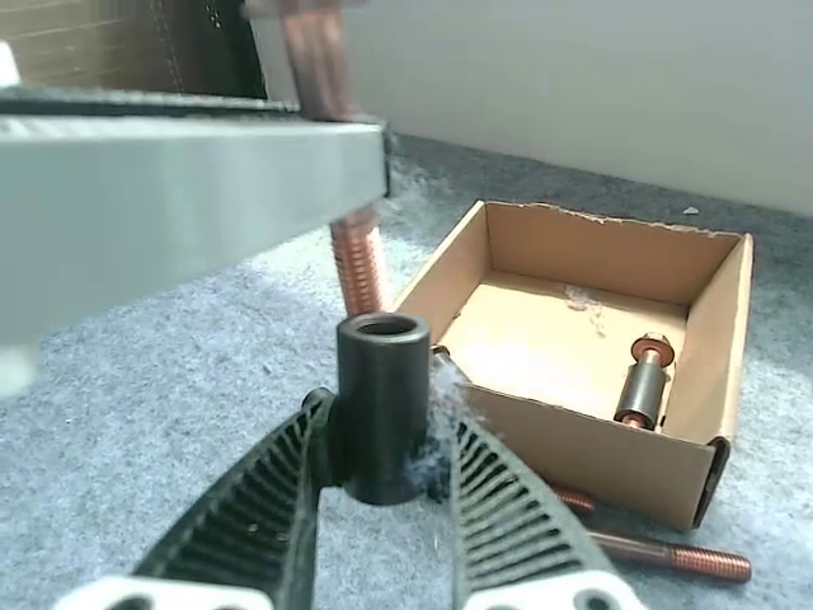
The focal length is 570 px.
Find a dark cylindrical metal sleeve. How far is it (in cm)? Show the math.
Location: (382, 406)
Endpoints: (377, 504), (385, 313)
Apparent size = √((385 - 377)² + (504 - 313)²) = 191 px
True size ≈ 3.7 cm
Depth = focal length · true size / apparent size = 570 · 3.7 / 191 = 11.0 cm
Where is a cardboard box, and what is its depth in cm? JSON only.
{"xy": [537, 292], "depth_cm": 35.8}
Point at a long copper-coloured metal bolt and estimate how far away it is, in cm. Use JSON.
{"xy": [648, 552], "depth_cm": 21.3}
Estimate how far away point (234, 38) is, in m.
0.719
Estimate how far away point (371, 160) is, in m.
0.111
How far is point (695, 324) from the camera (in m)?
0.302
